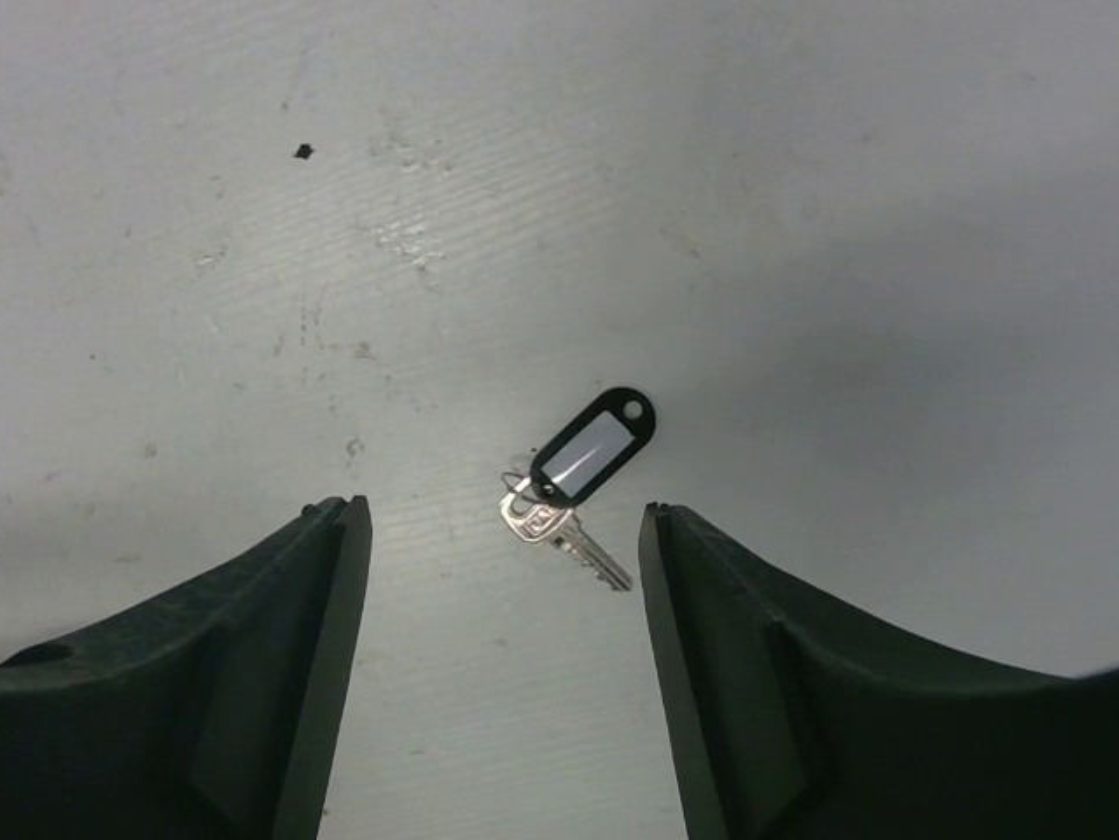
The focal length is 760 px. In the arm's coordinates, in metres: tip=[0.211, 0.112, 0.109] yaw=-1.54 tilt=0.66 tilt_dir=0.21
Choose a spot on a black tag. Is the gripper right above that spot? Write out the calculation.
Black tag: pixel (590, 448)
Going straight down, the gripper lands at: (551, 402)
Offset right in the image ≈ 0.014 m
Offset up in the image ≈ -0.015 m
Image right, in the arm's axes = (cos(yaw), sin(yaw)) = (cos(-1.54), sin(-1.54)) = (0.031, -1.000)
Image up, in the arm's axes = (-sin(yaw), cos(yaw)) = (1.000, 0.031)
Move = offset right × image right + offset up × image up = 0.014 × (0.031, -1.000) + (-0.015) × (1.000, 0.031) = (-0.015, -0.014) m
Target = tip + move = (0.211, 0.112) + (-0.015, -0.014) = (0.196, 0.098) m
Distance to move = √((-0.015)² + (-0.014)²) = 0.021 m
Lined up (within 0.02 m)? 0.021 ≥ 0.02, so no
